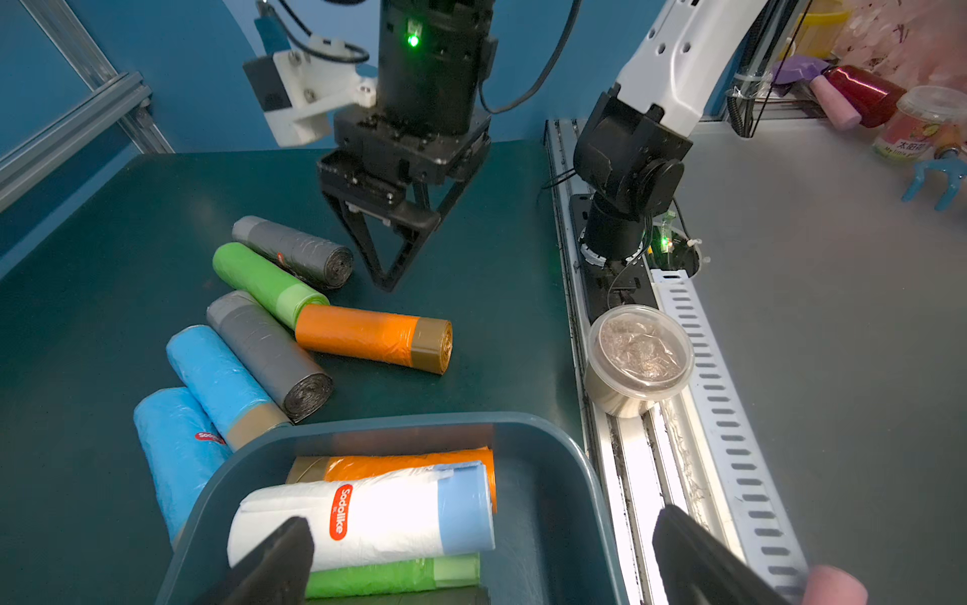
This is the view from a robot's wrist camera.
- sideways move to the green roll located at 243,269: left by 9.8 inches
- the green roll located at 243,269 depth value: 14.2 inches
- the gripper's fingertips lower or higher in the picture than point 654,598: higher
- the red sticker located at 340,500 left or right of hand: left
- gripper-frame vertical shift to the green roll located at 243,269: down by 1.1 inches
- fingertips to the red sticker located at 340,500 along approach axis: 2.4 inches
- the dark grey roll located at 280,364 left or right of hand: left
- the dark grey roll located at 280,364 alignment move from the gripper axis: left by 6.6 inches, down by 2.8 inches
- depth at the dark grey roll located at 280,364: 11.4 inches
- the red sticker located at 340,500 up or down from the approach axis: down
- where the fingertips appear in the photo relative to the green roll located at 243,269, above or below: below
